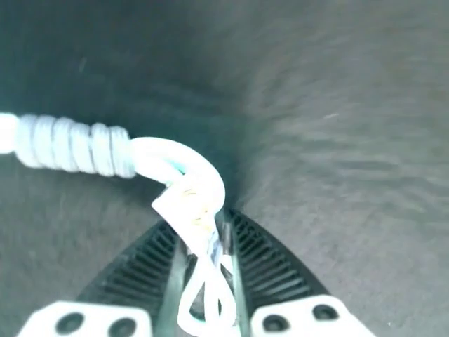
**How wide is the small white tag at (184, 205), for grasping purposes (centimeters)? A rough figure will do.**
2 centimeters.

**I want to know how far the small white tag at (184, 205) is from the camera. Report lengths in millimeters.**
114 millimeters.

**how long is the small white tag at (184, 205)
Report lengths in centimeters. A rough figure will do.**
3 centimeters.

